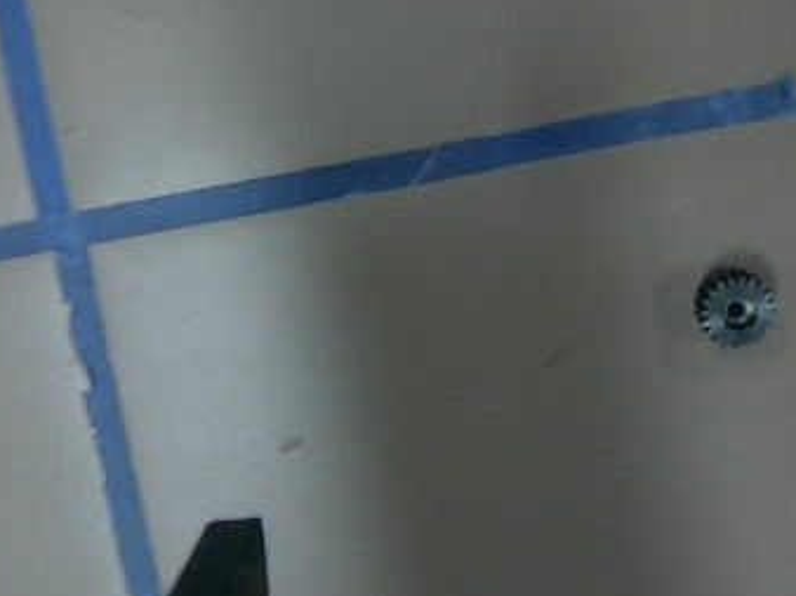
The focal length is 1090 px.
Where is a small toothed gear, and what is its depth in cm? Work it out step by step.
Pixel: (733, 300)
Opposite edges: (704, 277), (762, 336)
Apparent span = sqrt((762 - 704)^2 + (336 - 277)^2) = 83 px
Physical span: about 2.5 cm
Distance from the camera = focal length * physical span / apparent span = 1090 * 2.5 / 83 = 32.8 cm
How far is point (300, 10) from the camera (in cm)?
30.3
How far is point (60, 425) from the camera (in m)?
0.317
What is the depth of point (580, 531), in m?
0.325
